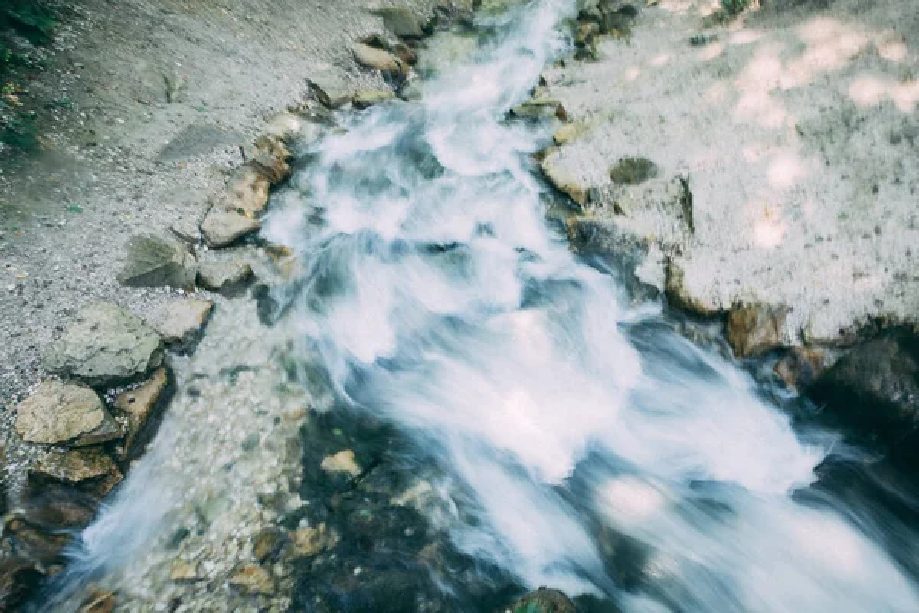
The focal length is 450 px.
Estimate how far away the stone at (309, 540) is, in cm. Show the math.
Endpoints: (288, 544), (336, 536)
True span ≈ 33.9 cm
Span in the image = √((336 − 288)² + (544 − 536)²) = 49 px
Distance from the camera = focal length × true span ÷ span in the image = 450 × 33.9 ÷ 49 = 311.3 cm
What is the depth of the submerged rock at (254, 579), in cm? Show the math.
Endpoints: (229, 578), (274, 581)
True span ≈ 29.7 cm
Span in the image = √((274 − 229)² + (581 − 578)²) = 45 px
Distance from the camera = focal length × true span ÷ span in the image = 450 × 29.7 ÷ 45 = 297.0 cm
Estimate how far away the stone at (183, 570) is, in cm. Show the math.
Endpoints: (170, 575), (200, 575)
True span ≈ 20.6 cm
Span in the image = 200 − 170 = 30 px
Distance from the camera = focal length × true span ÷ span in the image = 450 × 20.6 ÷ 30 = 309.0 cm
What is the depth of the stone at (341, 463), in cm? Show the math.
Endpoints: (320, 466), (361, 466)
True span ≈ 33.3 cm
Span in the image = 361 − 320 = 41 px
Distance from the camera = focal length × true span ÷ span in the image = 450 × 33.3 ÷ 41 = 365.5 cm
